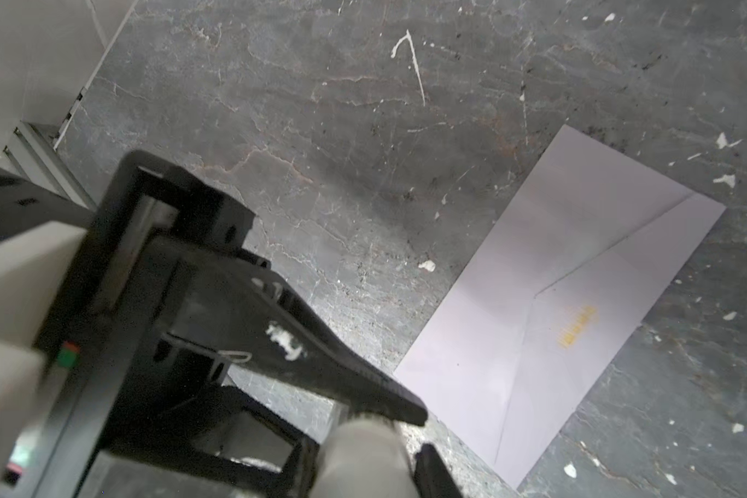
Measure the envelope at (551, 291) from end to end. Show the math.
Actual size ~ 21.9 cm
Opposite edges: (450, 429), (644, 166)
Apparent size = sqrt((644 - 450)**2 + (429 - 166)**2) = 327 px
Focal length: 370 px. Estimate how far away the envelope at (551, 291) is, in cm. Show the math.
Depth = focal length * actual size / apparent size = 370 * 21.9 / 327 = 24.8 cm
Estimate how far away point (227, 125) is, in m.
0.382
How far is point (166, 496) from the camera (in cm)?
8.8
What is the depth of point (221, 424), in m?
0.119
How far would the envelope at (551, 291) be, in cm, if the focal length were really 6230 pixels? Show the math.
Depth = focal length * actual size / apparent size = 6230 * 21.9 / 327 = 417.2 cm
